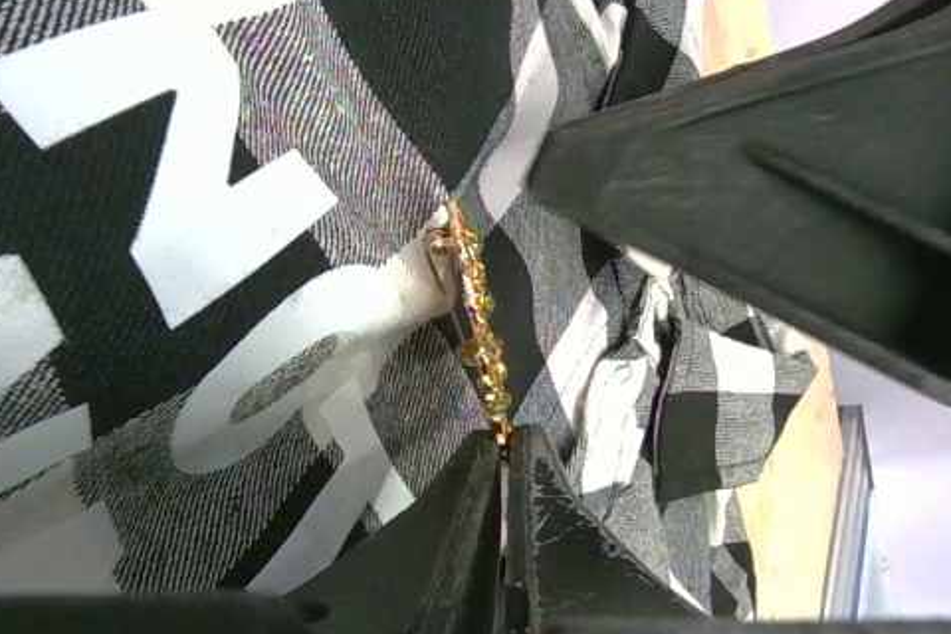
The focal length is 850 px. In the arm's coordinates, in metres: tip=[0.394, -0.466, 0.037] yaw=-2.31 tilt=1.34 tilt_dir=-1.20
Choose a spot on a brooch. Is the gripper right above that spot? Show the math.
Brooch: at (474, 310)
Where the gripper would land: (413, 446)
Offset right in the image ~ -0.006 m (measured in the arm's xy plane; from this camera angle, the point appears right of the landing spot)
Offset up in the image ~ 0.023 m
Image right, in the arm's axes = (cos(yaw), sin(yaw)) = (cos(-2.31), sin(-2.31)) = (-0.674, -0.739)
Image up, in the arm's axes = (-sin(yaw), cos(yaw)) = (0.739, -0.674)
Move = offset right * image right + offset up * image up = -0.006 * (-0.674, -0.739) + 0.023 * (0.739, -0.674) = (0.021, -0.011) m
New position = tip + move = (0.394, -0.466) + (0.021, -0.011) = (0.415, -0.477) m
Distance to move = sqrt(0.021**2 + (-0.011)**2) = 0.024 m
Lined up (within 0.02 m)? 0.024 >= 0.02, so no
